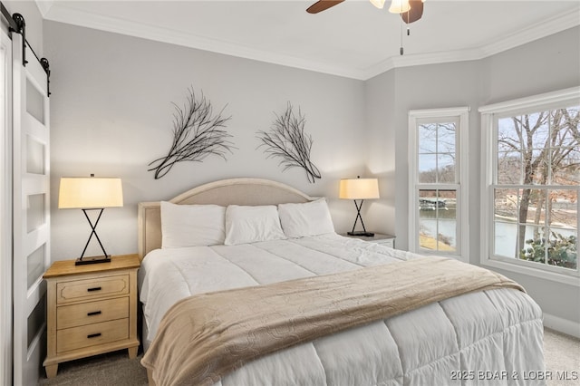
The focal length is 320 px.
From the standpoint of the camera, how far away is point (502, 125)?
3.34 m

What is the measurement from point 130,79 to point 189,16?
78 cm

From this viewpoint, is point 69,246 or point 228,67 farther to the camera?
point 228,67

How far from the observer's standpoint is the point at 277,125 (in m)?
3.64

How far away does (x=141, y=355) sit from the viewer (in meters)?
2.49

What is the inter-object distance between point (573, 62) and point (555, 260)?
1751 mm

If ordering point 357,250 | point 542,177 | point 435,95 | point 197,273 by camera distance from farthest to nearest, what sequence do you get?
point 435,95
point 542,177
point 357,250
point 197,273

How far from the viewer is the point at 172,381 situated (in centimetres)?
111

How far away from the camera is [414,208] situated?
3771mm

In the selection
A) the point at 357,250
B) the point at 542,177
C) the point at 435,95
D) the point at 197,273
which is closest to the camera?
the point at 197,273

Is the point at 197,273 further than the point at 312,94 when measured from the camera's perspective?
No

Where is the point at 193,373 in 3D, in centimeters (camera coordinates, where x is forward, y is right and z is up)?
(105, -32, -59)

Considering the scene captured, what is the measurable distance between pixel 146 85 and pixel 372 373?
2.95 meters

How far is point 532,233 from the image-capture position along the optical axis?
3.12m

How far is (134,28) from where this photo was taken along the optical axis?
2910 millimetres

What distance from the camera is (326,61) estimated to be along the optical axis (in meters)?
3.81

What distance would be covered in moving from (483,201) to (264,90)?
8.74ft

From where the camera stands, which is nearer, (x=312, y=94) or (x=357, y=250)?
(x=357, y=250)

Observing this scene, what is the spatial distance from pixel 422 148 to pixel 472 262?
54.6 inches

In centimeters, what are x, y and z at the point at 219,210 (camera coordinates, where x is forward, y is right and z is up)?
(299, -66, -17)

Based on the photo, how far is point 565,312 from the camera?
2814 mm

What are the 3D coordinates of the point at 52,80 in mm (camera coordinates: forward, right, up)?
(2648, -1966, 932)

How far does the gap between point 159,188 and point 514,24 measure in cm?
360
